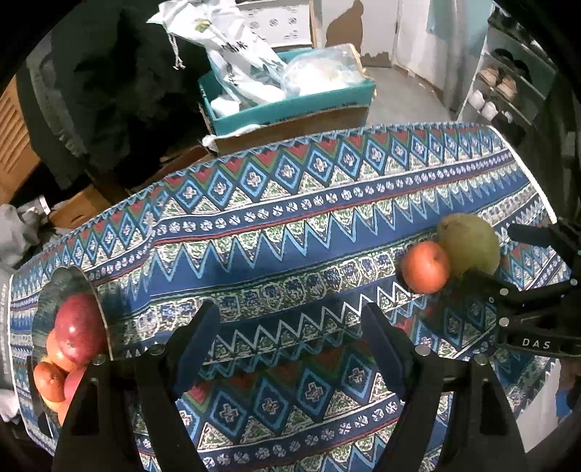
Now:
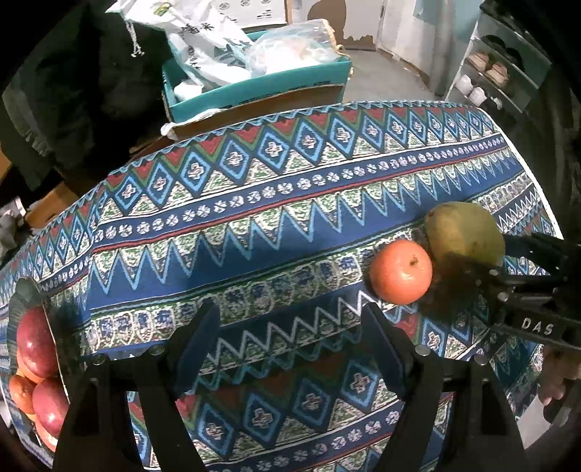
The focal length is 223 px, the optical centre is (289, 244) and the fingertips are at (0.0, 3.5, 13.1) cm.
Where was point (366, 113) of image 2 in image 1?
[393, 136]
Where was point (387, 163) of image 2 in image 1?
[412, 179]
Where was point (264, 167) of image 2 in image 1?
[312, 179]
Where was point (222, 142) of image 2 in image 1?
[276, 156]
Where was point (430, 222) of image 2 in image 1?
[441, 232]
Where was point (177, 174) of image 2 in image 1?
[236, 181]
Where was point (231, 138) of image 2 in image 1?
[283, 153]
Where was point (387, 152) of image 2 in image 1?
[412, 169]
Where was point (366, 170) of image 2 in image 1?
[395, 185]
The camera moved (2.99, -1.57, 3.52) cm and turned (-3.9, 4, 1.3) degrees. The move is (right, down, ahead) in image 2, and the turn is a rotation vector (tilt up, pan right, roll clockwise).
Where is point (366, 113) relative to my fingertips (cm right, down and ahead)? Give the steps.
Match in image 1: (393, 136)
Lens distortion: too large to triangulate
Depth by eye ~ 20.3 cm
Right of the camera ~ 8.4 cm
Down from the camera ~ -14.3 cm
Offset = (right, down, depth) - fingertips = (8.4, -14.3, 20.3) - (0.0, 3.5, 13.1) = (8.4, -17.8, 7.2) cm
Between the fingers? no
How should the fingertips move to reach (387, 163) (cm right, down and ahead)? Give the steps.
Match in image 1: (412, 179)
Lens distortion: too large to triangulate
Depth by eye ~ 19.8 cm
Right of the camera ~ 9.9 cm
Down from the camera ~ -8.2 cm
Offset = (right, down, depth) - fingertips = (9.9, -8.2, 19.8) - (0.0, 3.5, 13.1) = (9.9, -11.7, 6.7) cm
Between the fingers? no
